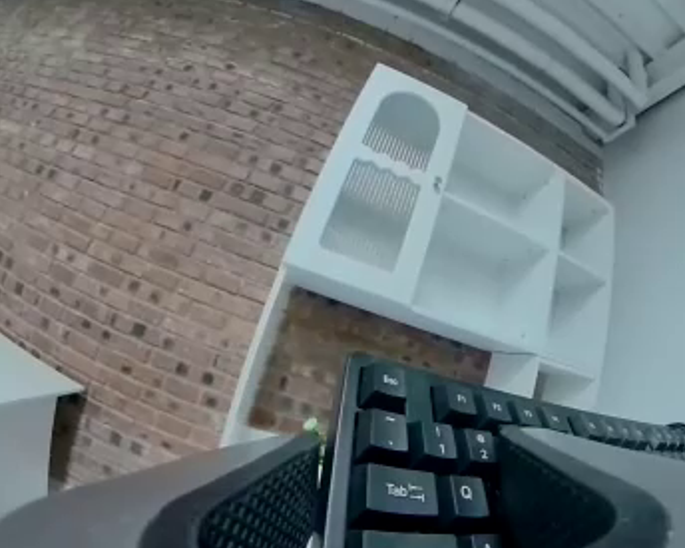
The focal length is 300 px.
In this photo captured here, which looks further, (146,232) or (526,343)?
(146,232)

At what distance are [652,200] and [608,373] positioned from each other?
0.838m

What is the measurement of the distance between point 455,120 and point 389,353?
0.749 m

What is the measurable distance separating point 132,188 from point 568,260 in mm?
1449

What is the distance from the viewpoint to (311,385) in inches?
35.25

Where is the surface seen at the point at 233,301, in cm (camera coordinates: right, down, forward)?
(-33.3, 8.3, 92.0)

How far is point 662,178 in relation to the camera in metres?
0.865

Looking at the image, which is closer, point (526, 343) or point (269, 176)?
point (526, 343)

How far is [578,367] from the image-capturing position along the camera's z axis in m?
0.675

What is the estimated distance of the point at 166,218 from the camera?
0.945 metres

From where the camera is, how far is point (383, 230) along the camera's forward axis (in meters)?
0.692

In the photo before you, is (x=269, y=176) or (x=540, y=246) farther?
(x=269, y=176)

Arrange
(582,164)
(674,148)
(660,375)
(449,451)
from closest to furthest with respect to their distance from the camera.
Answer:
(449,451) < (660,375) < (674,148) < (582,164)

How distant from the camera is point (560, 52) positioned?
40.82 inches

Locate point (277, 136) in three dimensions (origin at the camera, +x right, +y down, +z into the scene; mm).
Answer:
(-245, -493, 1051)

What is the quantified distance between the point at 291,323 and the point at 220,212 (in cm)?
42.9

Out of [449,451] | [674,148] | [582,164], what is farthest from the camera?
[582,164]

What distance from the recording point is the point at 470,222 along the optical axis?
804 millimetres

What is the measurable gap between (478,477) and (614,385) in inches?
52.30

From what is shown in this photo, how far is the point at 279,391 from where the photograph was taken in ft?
2.891

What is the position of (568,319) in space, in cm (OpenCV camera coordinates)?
(81.3, 16.9, 88.8)

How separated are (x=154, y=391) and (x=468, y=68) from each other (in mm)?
1899

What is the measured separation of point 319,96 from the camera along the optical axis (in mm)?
1112
